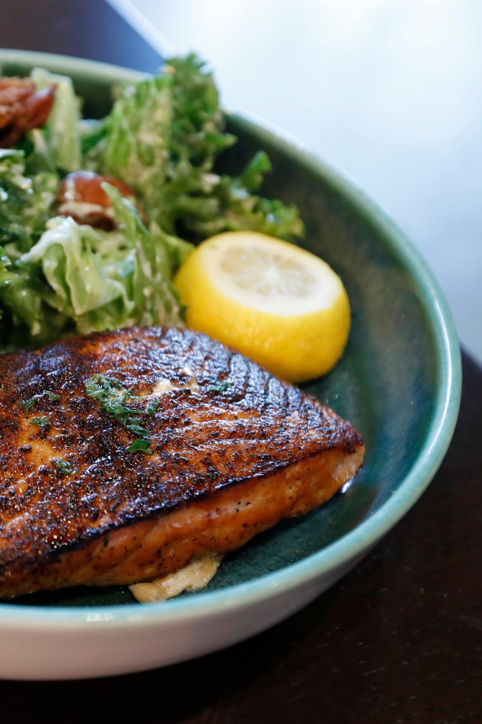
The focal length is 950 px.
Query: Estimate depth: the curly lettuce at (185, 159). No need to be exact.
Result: 14 in
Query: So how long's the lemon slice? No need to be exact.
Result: 2 in
